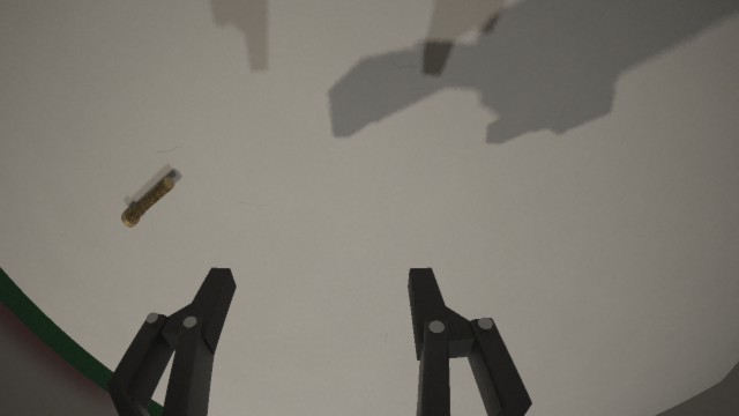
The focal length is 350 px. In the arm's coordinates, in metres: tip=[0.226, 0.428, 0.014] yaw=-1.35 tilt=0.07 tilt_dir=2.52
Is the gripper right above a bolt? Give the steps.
Bolt: at (148, 201)
Where the gripper would land: (338, 175)
Gap right in the image ≈ -0.117 m
Gap up in the image ≈ -0.011 m
Image right, in the arm's axes = (cos(yaw), sin(yaw)) = (cos(-1.35), sin(-1.35)) = (0.219, -0.976)
Image up, in the arm's axes = (-sin(yaw), cos(yaw)) = (0.976, 0.219)
Move = gap right × image right + gap up × image up = -0.117 × (0.219, -0.976) + (-0.011) × (0.976, 0.219) = (-0.036, 0.112) m
Target = tip + move = (0.226, 0.428) + (-0.036, 0.112) = (0.190, 0.540) m
Length of the move = √((-0.036)² + 0.112²) = 0.118 m
Lined up (within 0.02 m)? 0.118 ≥ 0.02, so no
